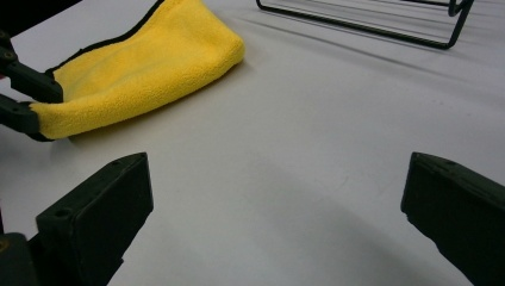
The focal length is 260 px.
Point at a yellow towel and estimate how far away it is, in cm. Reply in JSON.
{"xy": [137, 70], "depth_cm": 23.7}
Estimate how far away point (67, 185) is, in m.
0.204
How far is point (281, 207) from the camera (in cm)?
14.9
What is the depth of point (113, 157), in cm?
21.0
